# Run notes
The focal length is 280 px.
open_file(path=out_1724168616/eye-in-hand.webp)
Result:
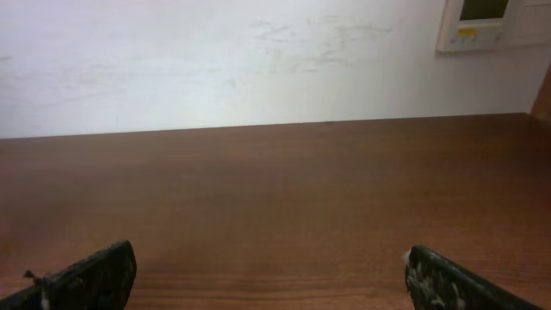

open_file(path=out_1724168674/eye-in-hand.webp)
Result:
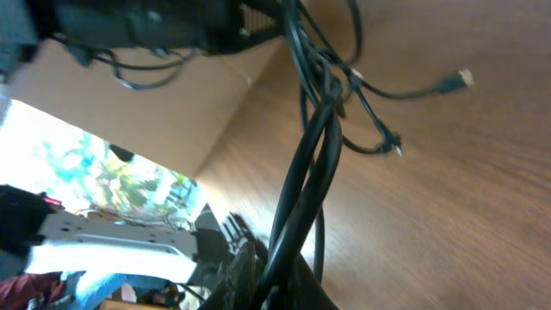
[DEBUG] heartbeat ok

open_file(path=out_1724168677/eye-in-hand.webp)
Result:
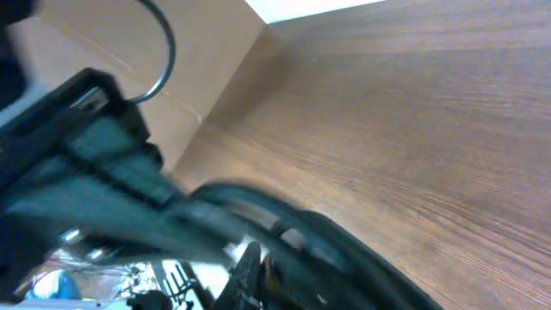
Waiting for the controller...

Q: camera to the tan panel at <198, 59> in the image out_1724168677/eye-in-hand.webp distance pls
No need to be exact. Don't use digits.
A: Ninety centimetres.
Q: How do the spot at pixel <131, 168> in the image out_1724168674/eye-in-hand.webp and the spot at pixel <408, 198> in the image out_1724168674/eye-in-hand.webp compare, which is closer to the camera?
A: The spot at pixel <408, 198> in the image out_1724168674/eye-in-hand.webp.
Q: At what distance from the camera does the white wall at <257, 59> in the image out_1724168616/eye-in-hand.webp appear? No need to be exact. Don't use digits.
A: Fifty-six centimetres.
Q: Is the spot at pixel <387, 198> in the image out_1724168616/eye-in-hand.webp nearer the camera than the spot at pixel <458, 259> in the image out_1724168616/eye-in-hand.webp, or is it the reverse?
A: The spot at pixel <458, 259> in the image out_1724168616/eye-in-hand.webp.
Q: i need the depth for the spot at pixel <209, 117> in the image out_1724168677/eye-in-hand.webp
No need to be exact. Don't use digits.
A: Ninety-five centimetres.
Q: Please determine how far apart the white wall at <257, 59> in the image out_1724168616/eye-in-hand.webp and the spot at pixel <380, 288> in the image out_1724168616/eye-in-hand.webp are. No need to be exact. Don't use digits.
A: Forty-six centimetres.
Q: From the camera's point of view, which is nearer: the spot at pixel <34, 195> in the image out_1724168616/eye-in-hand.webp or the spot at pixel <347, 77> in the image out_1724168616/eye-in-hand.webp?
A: The spot at pixel <34, 195> in the image out_1724168616/eye-in-hand.webp.
